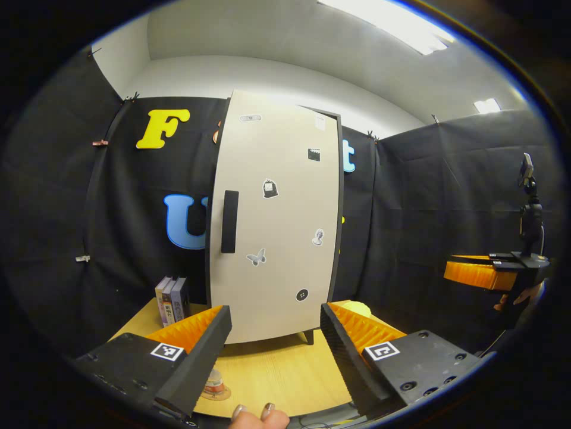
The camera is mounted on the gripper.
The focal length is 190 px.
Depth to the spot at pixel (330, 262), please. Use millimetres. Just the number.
577
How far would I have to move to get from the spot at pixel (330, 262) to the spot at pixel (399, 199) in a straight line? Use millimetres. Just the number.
925
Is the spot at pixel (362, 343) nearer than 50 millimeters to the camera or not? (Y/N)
N
